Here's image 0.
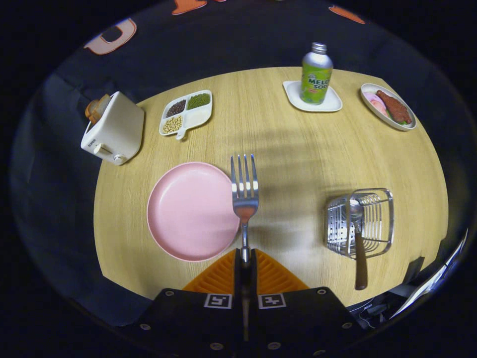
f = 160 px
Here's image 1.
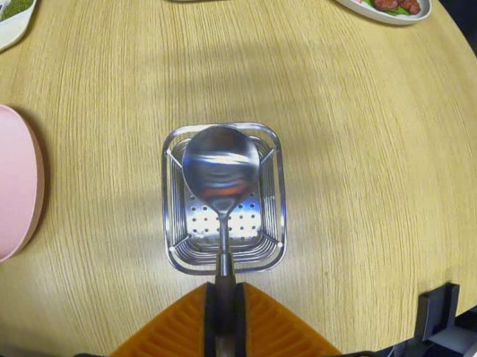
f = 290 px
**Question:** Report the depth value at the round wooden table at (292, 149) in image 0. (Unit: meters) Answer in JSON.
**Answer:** {"estimate_m": 0.302}

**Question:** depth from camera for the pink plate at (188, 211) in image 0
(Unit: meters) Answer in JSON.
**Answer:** {"estimate_m": 0.304}

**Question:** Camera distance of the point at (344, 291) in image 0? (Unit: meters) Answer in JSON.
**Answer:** {"estimate_m": 0.179}

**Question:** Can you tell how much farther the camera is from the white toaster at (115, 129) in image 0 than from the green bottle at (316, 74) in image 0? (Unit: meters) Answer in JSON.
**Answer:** {"estimate_m": 0.076}

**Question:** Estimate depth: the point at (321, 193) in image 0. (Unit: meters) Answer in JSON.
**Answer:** {"estimate_m": 0.260}

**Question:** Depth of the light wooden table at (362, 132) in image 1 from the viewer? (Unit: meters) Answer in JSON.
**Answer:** {"estimate_m": 0.286}

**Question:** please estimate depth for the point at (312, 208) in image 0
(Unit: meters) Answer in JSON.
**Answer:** {"estimate_m": 0.255}

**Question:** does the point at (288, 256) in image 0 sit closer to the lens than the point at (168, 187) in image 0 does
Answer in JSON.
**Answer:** {"estimate": true}

